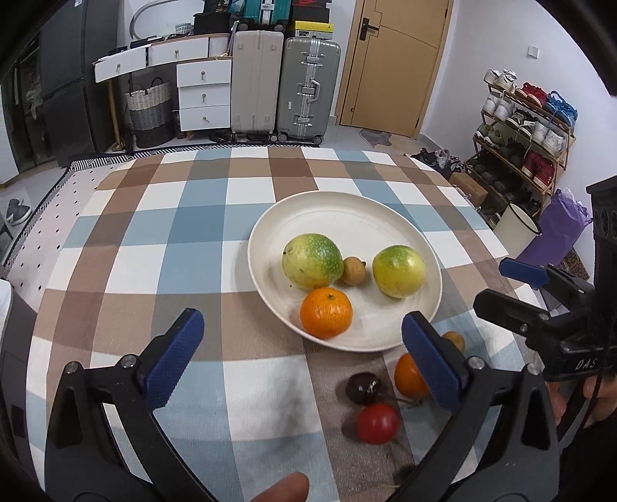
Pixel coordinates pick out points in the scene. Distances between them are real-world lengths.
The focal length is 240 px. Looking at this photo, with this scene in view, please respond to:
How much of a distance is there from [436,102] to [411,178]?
2949 millimetres

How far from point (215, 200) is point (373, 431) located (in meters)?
0.344

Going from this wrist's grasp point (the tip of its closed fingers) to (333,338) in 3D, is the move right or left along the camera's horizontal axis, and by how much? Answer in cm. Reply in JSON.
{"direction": "right", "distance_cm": 3.0}

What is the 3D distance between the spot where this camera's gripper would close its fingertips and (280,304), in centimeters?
10.4

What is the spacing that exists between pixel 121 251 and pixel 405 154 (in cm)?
240.0

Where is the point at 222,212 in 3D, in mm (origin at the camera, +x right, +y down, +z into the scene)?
(-112, -43, 322)

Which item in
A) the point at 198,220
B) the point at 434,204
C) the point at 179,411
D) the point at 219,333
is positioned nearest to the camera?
the point at 179,411

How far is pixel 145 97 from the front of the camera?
4.241 ft

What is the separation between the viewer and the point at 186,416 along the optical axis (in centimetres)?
14.1

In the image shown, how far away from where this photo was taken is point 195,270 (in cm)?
24.9

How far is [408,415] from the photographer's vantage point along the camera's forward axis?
6.25 inches

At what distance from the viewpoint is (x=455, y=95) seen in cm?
196.9

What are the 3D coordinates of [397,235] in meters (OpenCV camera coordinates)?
(0.133, -0.010, 0.312)

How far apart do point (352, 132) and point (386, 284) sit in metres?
2.521

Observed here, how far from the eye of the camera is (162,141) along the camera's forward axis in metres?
1.648

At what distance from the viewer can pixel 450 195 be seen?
46.3cm

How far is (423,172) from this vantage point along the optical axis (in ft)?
1.691

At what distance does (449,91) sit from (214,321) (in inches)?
128.94

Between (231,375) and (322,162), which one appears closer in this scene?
(231,375)

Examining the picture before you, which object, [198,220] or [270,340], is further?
[198,220]

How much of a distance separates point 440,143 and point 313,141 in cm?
184.0

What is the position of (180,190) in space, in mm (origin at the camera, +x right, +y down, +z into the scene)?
(-199, -84, 346)

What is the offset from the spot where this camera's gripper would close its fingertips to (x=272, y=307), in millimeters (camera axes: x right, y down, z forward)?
(-25, 20, 66)

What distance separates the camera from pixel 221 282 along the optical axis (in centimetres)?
24.4

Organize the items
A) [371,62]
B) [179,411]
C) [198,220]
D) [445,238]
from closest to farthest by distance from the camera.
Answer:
[179,411], [198,220], [445,238], [371,62]

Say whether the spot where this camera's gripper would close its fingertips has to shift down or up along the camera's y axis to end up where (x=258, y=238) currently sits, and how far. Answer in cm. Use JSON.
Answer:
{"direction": "up", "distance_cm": 4.0}

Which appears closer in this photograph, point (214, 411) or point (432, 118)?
point (214, 411)
